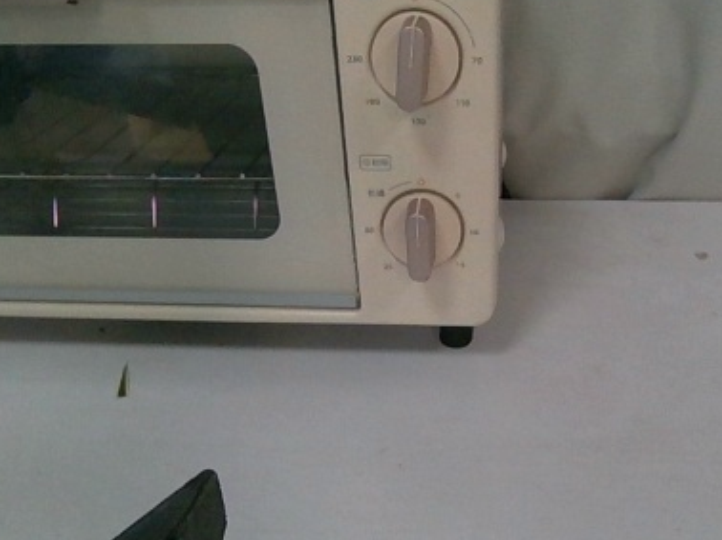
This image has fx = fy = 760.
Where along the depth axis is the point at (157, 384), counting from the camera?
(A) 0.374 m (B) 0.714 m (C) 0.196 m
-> (A) 0.374 m
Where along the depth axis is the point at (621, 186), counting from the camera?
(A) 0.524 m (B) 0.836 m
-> (A) 0.524 m
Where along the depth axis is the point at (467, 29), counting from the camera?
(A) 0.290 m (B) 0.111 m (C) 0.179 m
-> (A) 0.290 m
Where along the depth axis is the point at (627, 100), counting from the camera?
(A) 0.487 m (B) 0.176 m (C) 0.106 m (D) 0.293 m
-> (A) 0.487 m
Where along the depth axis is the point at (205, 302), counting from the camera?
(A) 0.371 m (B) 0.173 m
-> (A) 0.371 m
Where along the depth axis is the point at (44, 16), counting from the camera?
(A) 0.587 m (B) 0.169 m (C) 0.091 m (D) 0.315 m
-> (D) 0.315 m
